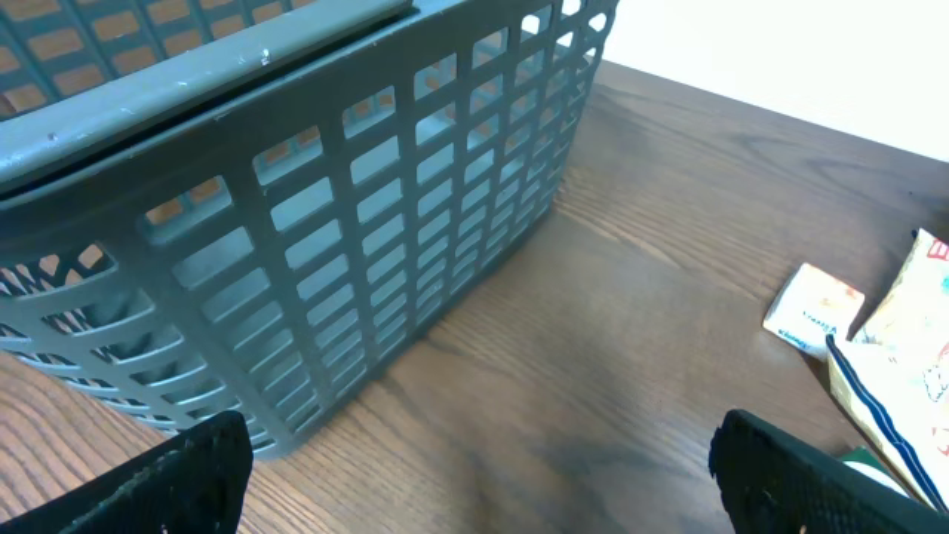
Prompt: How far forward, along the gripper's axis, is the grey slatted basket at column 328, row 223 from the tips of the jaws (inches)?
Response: 4.8 inches

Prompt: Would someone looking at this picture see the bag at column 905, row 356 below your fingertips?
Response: No

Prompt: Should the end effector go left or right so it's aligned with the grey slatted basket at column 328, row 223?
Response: Left

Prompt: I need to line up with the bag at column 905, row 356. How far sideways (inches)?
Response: Right: 13.0 inches

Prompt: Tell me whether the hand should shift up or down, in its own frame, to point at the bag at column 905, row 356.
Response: Down

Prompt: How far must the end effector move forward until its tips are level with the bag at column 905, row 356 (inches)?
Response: 9.1 inches

